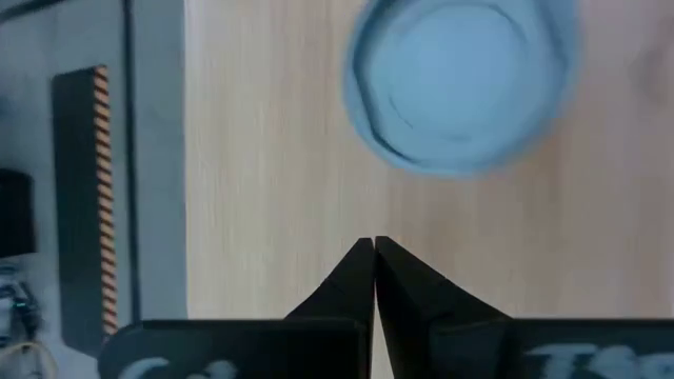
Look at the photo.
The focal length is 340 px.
### Does this frame include the board?
yes

### Guess how far the spot at pixel [257, 95] is from the lens. Answer in centimeters.
roughly 16.2 cm

